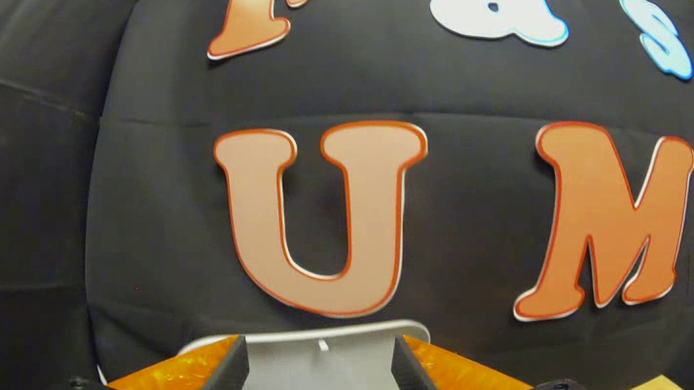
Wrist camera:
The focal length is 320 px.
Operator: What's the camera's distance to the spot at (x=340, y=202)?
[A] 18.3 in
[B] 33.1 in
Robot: [A]
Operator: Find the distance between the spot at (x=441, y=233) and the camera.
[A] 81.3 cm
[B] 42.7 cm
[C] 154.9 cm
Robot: [B]
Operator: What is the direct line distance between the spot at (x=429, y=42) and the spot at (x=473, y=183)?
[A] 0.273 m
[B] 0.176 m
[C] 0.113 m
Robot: [A]
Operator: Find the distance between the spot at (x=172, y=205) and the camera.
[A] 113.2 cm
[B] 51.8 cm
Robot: [B]
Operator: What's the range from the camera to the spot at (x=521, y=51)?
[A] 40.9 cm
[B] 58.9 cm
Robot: [A]
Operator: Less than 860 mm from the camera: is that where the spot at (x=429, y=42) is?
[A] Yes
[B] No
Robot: [A]
